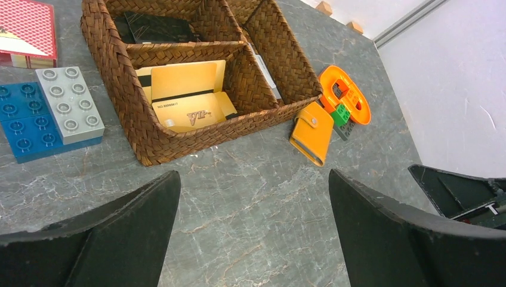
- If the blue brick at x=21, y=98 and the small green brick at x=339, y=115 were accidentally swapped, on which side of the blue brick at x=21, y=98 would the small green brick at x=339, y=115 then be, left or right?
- left
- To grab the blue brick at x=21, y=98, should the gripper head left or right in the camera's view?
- left
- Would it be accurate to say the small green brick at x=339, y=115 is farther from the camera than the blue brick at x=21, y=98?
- yes
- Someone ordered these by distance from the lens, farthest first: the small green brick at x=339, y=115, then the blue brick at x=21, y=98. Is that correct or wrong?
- correct
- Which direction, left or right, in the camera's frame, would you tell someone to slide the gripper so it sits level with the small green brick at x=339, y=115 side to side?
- right
